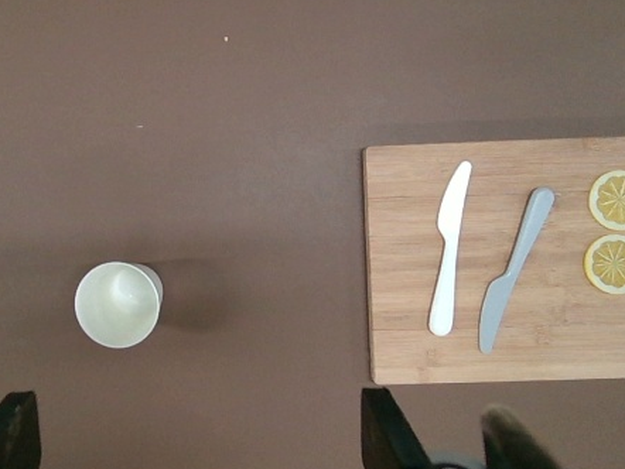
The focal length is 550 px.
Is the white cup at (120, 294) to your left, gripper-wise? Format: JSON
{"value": true}
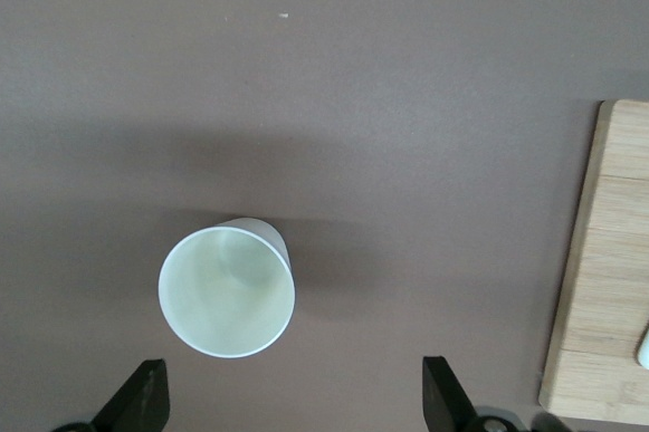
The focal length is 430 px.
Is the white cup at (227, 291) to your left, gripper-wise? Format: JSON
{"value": true}
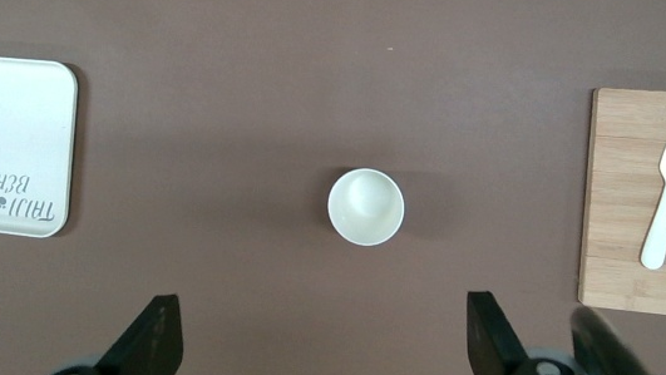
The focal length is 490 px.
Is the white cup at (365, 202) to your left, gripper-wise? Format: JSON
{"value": false}
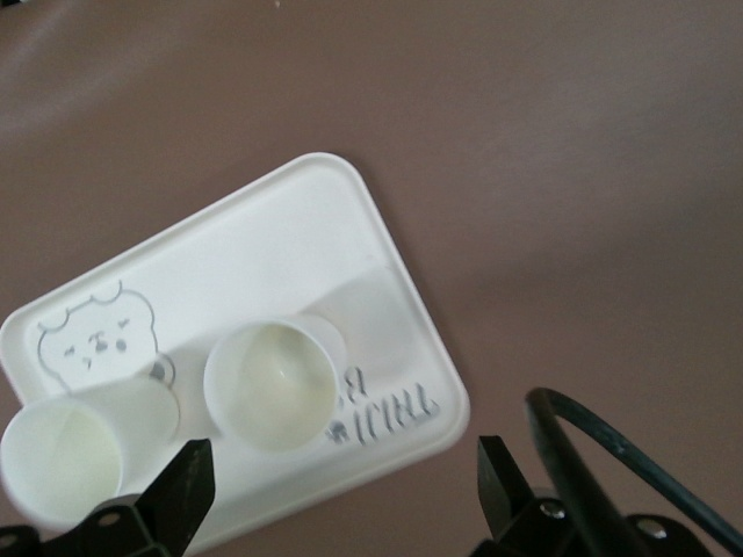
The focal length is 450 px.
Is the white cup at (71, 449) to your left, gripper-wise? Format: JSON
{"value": true}
